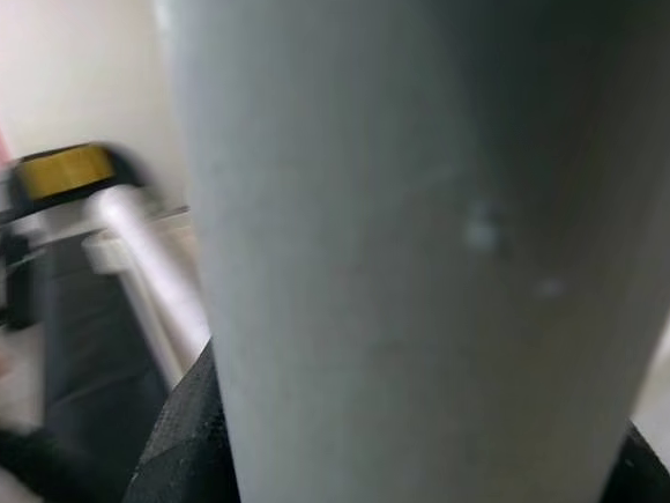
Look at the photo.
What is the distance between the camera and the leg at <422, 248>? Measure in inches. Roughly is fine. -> Close to 2 inches.
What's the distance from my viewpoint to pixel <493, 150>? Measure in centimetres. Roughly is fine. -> Its depth is about 4 centimetres.
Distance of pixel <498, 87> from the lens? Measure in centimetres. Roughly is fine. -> Depth: 4 centimetres.
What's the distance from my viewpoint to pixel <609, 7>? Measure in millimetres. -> 39 millimetres, roughly.
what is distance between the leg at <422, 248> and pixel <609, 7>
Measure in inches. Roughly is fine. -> Best guess: 1 inch.
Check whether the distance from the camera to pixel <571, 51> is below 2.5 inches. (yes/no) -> yes
